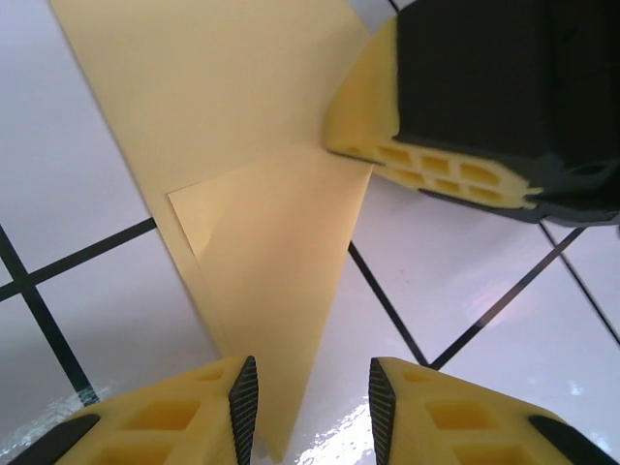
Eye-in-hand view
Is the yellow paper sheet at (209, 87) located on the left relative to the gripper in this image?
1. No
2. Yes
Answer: 2
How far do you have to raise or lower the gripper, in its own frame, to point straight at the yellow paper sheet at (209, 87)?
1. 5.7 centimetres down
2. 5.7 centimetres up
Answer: 2
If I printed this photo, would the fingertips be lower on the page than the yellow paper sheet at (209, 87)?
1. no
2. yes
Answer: 2
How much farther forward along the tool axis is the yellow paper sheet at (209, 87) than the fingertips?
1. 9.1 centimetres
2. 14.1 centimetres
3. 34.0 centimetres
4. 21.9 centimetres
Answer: 1
